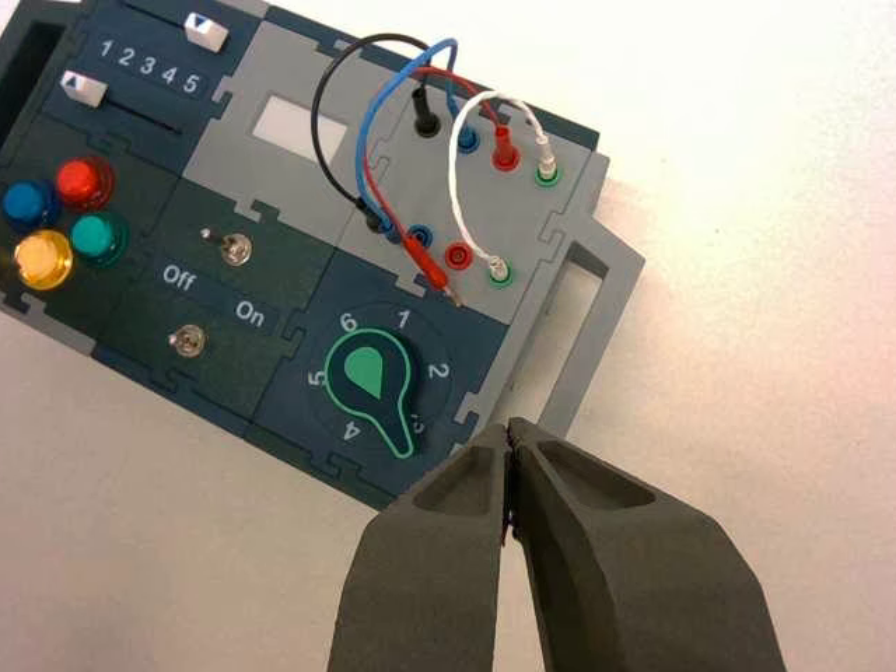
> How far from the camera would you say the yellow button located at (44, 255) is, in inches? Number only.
12.7
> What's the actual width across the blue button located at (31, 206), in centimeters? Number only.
2.7
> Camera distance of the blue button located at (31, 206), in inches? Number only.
12.8
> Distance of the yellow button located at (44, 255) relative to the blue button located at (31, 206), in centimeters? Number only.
2.9
